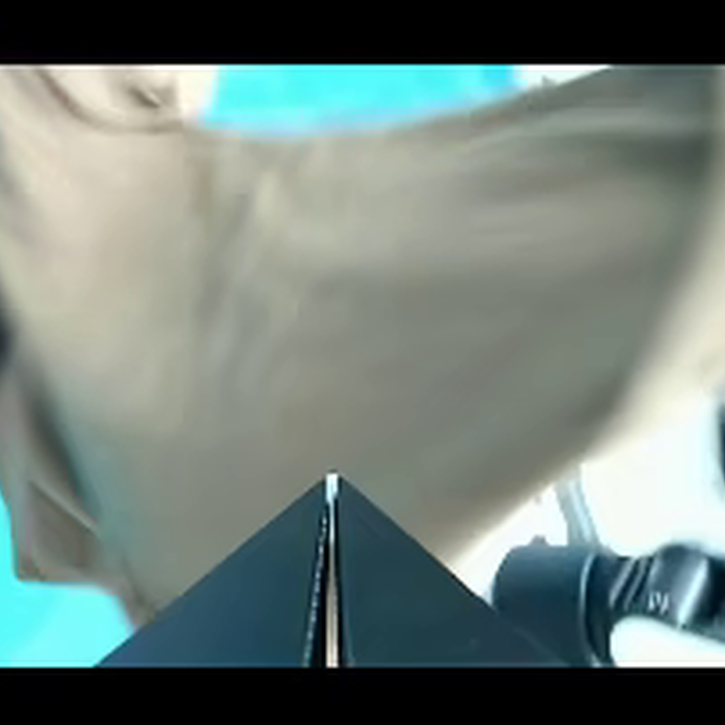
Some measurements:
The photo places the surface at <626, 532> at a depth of 87 cm.
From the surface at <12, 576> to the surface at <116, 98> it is 24 cm.
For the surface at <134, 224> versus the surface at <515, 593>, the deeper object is the surface at <515, 593>.
